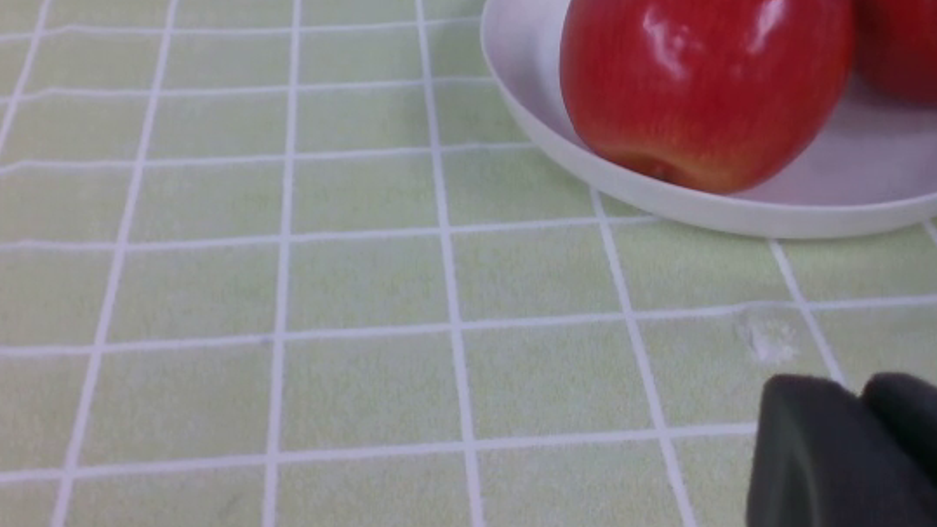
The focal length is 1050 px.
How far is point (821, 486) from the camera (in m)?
0.09
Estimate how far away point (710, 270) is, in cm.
30.3
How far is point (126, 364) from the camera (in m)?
0.28
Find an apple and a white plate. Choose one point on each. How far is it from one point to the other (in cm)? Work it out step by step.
Apple: at (710, 30), depth ≈ 27.6 cm
White plate: at (887, 166), depth ≈ 33.2 cm
Gap in the image plane ≈ 7.7 cm
Depth gap = 33.2 − 27.6 = 5.6 cm
Straight-line distance = √(gap in the image plane² + depth gap²) = √(7.7² + 5.6²) = 9.5 cm
